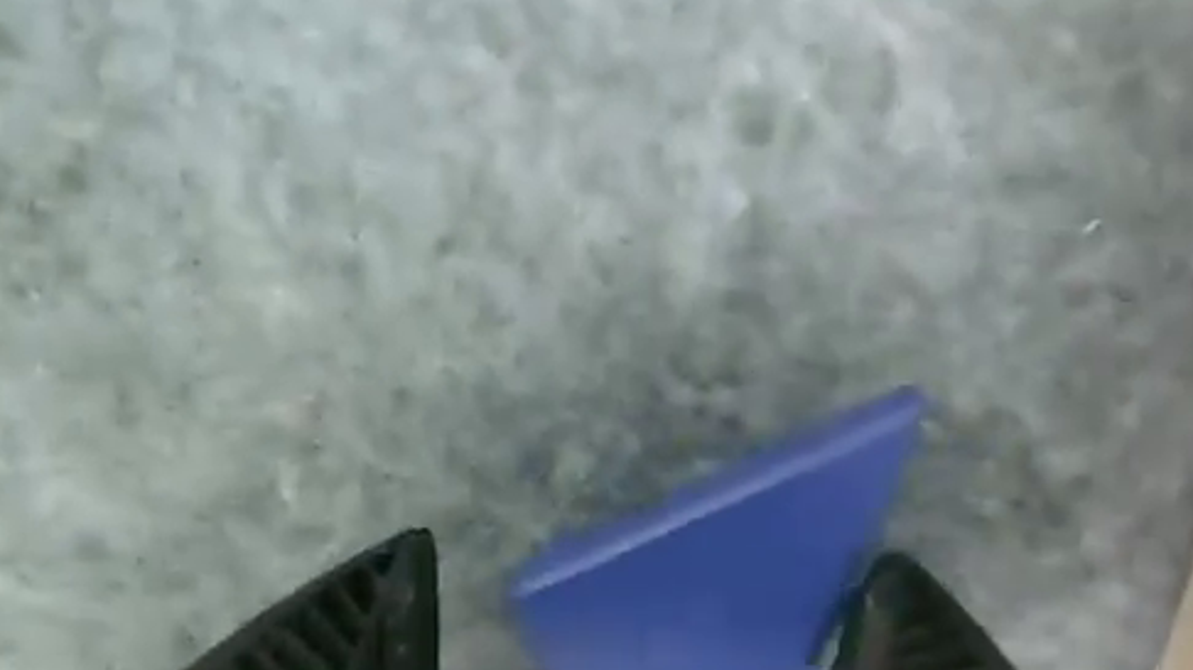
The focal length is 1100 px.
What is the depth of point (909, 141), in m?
0.111
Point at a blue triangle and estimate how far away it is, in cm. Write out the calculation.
Location: (678, 622)
Opposite edges: (552, 548), (813, 662)
Apparent span = sqrt((813 - 552)^2 + (662 - 548)^2) = 285 px
Real span ≈ 3.2 cm
Depth = focal length * real span / apparent span = 1100 * 3.2 / 285 = 12.4 cm
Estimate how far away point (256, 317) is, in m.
0.128
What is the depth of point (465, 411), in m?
0.127
